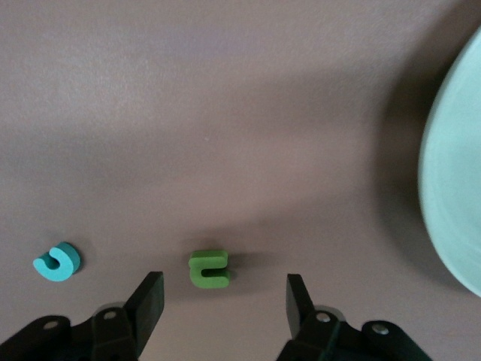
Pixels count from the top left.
### What's the distance between the gripper's fingertips and the green U-shaped letter at pixel [208, 269]?
26mm.

